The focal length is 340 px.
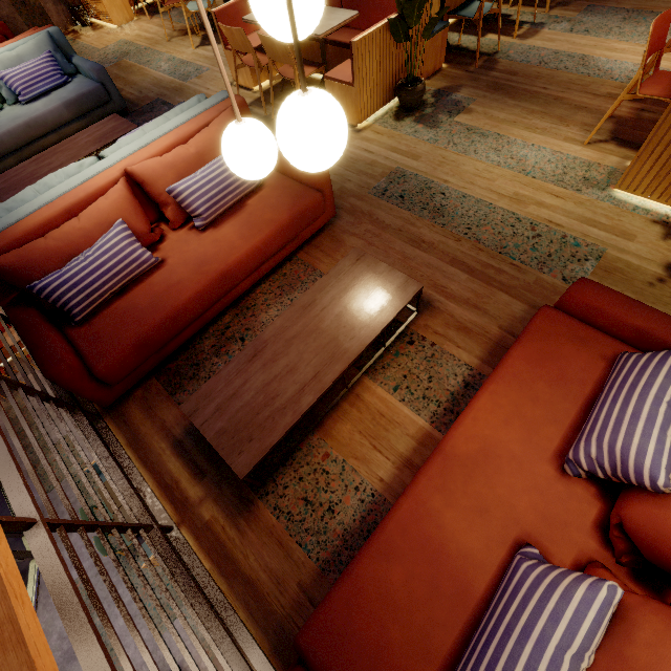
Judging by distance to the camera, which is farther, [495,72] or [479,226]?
[495,72]

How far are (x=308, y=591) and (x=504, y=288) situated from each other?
2.32m

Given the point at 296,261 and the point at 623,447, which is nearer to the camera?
the point at 623,447

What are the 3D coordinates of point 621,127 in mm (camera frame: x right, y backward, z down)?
(2832, -3326, -2063)

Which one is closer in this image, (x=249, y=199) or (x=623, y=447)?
(x=623, y=447)

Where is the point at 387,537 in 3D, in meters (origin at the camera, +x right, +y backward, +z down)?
(0.22, -1.41, 0.85)

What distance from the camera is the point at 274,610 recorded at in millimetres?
1699

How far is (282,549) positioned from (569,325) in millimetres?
1973

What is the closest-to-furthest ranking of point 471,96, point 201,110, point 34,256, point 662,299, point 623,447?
point 623,447 < point 34,256 < point 662,299 < point 201,110 < point 471,96

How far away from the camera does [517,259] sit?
104 inches

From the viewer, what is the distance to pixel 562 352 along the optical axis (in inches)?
68.0

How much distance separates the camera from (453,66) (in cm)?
437

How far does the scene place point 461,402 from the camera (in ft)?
6.97

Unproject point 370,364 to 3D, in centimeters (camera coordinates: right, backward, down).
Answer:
(24, -231, 20)

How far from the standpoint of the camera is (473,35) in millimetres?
4773

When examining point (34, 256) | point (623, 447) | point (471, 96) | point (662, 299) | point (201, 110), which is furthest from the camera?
point (471, 96)

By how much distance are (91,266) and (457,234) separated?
107 inches

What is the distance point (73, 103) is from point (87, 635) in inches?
223

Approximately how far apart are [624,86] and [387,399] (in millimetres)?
4487

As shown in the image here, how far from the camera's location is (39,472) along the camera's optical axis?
768 centimetres

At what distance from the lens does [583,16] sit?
4660mm

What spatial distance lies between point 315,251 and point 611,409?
231cm

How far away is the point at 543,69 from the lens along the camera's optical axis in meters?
4.06
